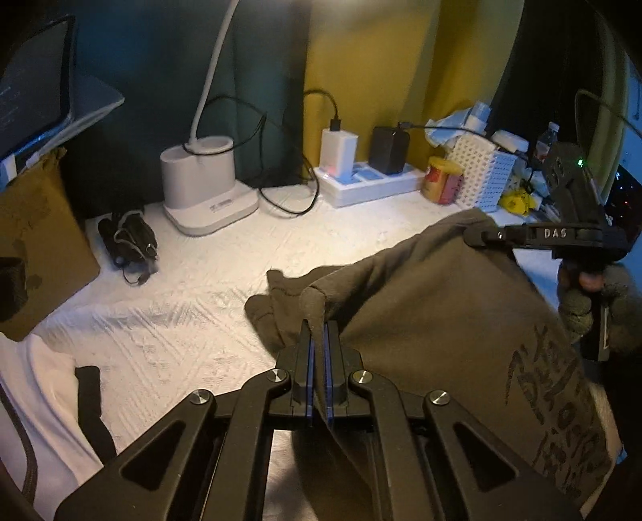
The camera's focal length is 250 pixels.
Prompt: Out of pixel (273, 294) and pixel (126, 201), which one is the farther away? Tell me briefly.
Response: Looks like pixel (126, 201).

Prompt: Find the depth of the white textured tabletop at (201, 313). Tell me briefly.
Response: The depth is 16.7cm.

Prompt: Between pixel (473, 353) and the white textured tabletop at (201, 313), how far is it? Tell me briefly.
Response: About 20.1cm.

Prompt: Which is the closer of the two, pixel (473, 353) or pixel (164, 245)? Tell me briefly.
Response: Pixel (473, 353) is closest.

